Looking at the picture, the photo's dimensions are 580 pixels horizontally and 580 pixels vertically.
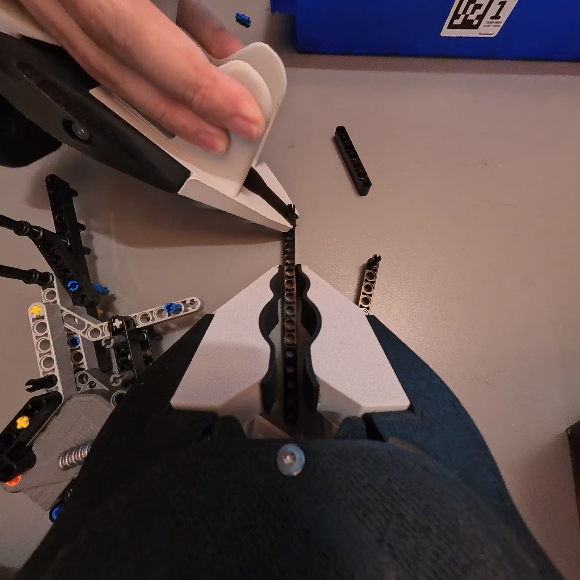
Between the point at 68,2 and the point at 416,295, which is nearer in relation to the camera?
the point at 68,2

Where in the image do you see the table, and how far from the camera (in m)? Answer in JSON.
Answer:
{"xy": [439, 219], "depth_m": 0.162}

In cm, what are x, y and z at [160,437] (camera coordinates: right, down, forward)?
(-3.0, 3.4, 5.7)

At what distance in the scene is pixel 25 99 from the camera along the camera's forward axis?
0.266ft

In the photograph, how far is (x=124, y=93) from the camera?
0.287ft

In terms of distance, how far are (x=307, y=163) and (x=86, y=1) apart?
5.14 inches

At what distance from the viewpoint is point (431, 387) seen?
0.07 m

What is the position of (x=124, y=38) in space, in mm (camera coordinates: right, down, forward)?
(-50, -76, 73)

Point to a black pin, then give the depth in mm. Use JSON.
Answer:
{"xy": [291, 213], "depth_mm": 149}

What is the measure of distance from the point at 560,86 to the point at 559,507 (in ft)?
0.93

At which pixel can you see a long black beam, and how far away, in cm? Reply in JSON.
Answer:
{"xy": [289, 314], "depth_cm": 14.2}

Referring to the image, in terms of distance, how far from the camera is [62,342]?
11.3 cm

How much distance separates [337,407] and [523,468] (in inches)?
5.20

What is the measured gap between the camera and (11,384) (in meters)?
0.14

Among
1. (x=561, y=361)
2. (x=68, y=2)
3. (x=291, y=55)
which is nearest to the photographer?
(x=68, y=2)

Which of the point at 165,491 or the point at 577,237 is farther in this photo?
the point at 577,237

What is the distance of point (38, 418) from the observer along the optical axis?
98 millimetres

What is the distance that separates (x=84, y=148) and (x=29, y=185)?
0.473 ft

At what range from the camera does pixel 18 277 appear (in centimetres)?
10.6

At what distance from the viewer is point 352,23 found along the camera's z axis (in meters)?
0.18
